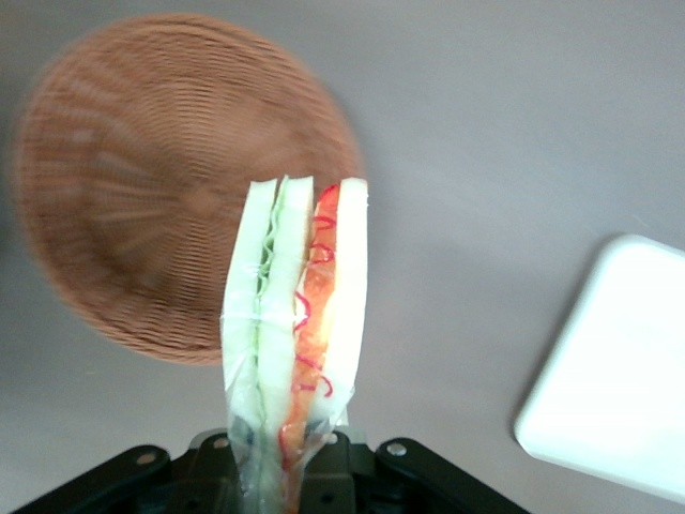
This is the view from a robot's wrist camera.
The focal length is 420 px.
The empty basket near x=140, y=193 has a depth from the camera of 383 mm.
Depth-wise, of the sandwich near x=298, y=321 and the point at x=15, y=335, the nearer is the sandwich near x=298, y=321.
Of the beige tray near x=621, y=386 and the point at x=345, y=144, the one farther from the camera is the beige tray near x=621, y=386.
